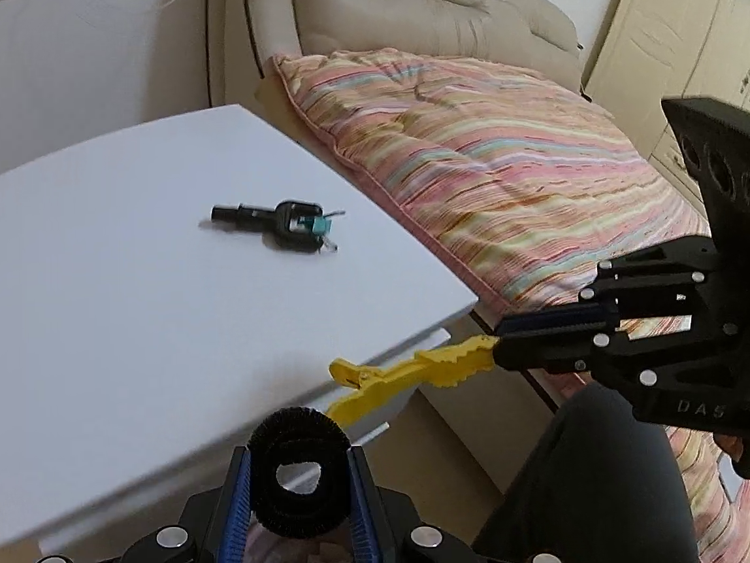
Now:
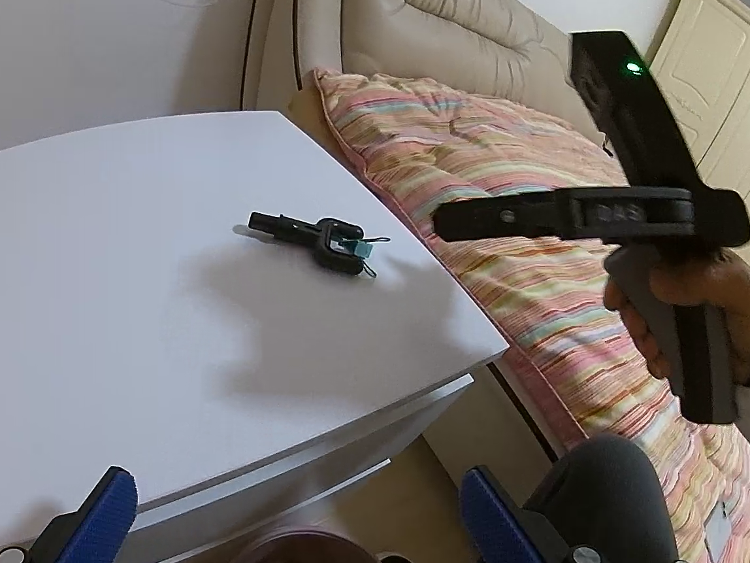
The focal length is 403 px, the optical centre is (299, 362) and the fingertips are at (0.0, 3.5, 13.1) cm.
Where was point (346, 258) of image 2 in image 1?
[304, 237]
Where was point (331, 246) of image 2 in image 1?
[290, 227]
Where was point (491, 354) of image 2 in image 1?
[457, 308]
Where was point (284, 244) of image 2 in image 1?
[247, 232]
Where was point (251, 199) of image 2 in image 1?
[214, 193]
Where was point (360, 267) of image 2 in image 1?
[319, 243]
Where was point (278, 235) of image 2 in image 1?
[240, 224]
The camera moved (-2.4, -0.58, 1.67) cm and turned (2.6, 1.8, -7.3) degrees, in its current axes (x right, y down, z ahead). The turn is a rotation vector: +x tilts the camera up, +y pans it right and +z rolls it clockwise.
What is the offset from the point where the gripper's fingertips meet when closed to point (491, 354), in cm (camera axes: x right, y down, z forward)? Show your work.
Match in image 1: (457, 308)
Lens distortion: too large to triangulate
Depth by eye: about 26.1 cm
Right of the camera: about 13.6 cm
Down from the camera: about -0.6 cm
From the fingertips = (right, down, depth) - fingertips = (13.6, -0.6, 26.1) - (0.0, 3.5, 13.1) = (13.6, -4.1, 13.0) cm
Would the fingertips close on that exact spot? no
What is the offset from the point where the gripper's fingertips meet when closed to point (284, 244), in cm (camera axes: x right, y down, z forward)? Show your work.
Match in image 1: (247, 232)
Lens distortion: small
Corrected for the turn = (247, 232) rotated by (-2.6, -1.8, 7.3) degrees = (251, 245)
Disparity in x = 251 - 284 = -33 px
Pixels from centre = 251 - 299 = -48 px
Depth = (focal length * move right - pixels from centre * move ahead) / disparity = (403 * (-2.4) - (-48) * 1.67) / (-33) = (-967.2 - (-80.16)) / (-33) = -887.04 / (-33) = 26.9 cm
Right of the camera: about -1.0 cm
Down from the camera: about -8.1 cm
From the fingertips = (right, down, depth) - fingertips = (-1.0, -8.1, 26.9) - (0.0, 3.5, 13.1) = (-1.0, -11.6, 13.8) cm
Would the fingertips close on that exact spot? no
